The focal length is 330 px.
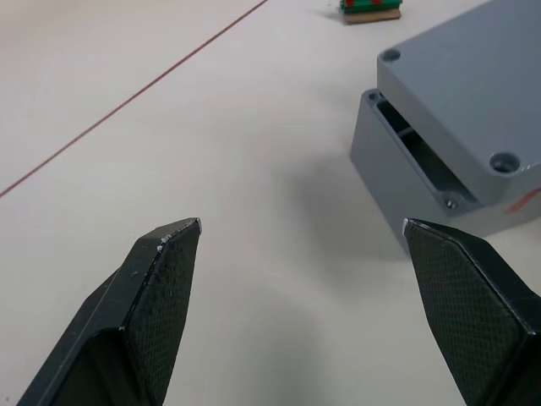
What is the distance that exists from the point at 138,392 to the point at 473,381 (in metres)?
0.066

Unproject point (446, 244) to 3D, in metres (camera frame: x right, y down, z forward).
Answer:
(0.040, 0.010, 0.076)

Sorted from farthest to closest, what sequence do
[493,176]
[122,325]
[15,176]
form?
[15,176]
[493,176]
[122,325]

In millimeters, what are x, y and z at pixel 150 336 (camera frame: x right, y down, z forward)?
(-23, 25, 63)

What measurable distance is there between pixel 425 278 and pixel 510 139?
5.4 cm

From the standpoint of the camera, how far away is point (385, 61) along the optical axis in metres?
0.135

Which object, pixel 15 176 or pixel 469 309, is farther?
pixel 15 176

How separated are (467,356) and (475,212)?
7.1cm

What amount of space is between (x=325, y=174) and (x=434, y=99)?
7.8 cm

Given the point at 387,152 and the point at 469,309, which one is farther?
the point at 387,152

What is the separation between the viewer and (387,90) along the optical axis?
5.44 inches

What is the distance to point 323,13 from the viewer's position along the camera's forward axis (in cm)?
27.6

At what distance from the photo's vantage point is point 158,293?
6.6cm

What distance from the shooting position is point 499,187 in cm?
10.1

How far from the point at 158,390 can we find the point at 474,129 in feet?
0.380

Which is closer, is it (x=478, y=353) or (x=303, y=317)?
(x=478, y=353)

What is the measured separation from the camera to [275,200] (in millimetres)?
182

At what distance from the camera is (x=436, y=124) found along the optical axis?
0.115 metres

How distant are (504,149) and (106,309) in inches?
4.54

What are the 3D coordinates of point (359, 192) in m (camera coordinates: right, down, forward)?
(0.048, -0.005, 0.180)

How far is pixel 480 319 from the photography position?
0.211 feet

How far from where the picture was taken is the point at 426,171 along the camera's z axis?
14.0cm

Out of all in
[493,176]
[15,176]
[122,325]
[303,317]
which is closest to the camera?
[122,325]
